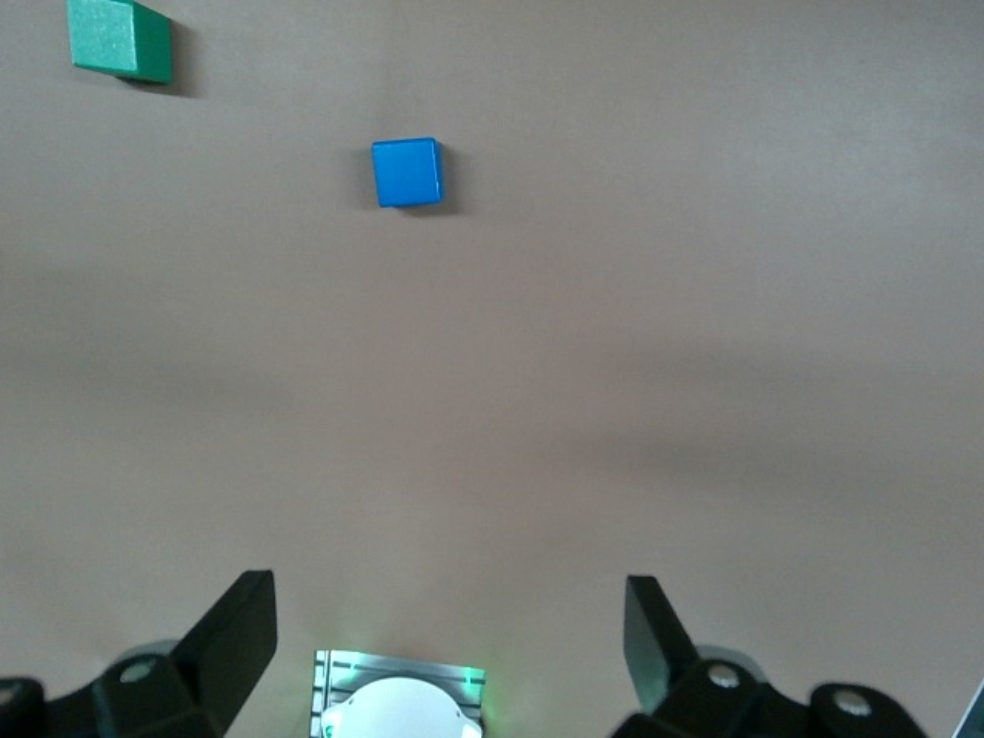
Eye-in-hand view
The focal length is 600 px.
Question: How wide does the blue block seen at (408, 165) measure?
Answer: 5.2 centimetres

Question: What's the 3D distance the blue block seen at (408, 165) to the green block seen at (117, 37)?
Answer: 23.1 centimetres

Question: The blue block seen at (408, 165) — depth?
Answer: 46.8 centimetres

